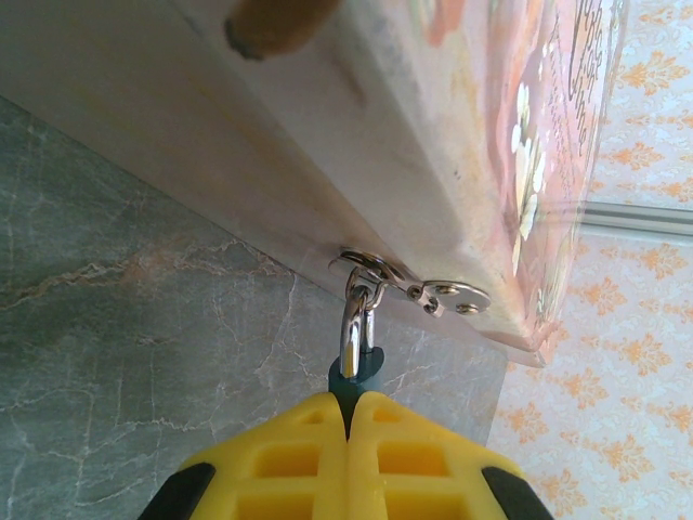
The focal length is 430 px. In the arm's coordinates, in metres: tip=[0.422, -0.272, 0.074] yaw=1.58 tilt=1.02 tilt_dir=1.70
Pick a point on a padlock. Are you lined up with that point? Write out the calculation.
Padlock: pixel (363, 374)
Going straight down, the gripper lands at: (174, 345)
Gap right in the picture ≈ 0.004 m
Gap up in the picture ≈ 0.009 m (measured parallel to the ground, though from here the point appears below the landing spot)
Picture right, in the arm's axes = (cos(yaw), sin(yaw)) = (cos(1.58), sin(1.58)) = (-0.009, 1.000)
Picture up, in the arm's axes = (-sin(yaw), cos(yaw)) = (-1.000, -0.009)
Move = gap right × picture right + gap up × picture up = 0.004 × (-0.009, 1.000) + 0.009 × (-1.000, -0.009) = (-0.009, 0.004) m
New position = tip + move = (0.422, -0.272) + (-0.009, 0.004) = (0.413, -0.268) m
Distance to move = √((-0.009)² + 0.004²) = 0.010 m
Lined up (within 0.02 m)? 0.010 < 0.02, so yes
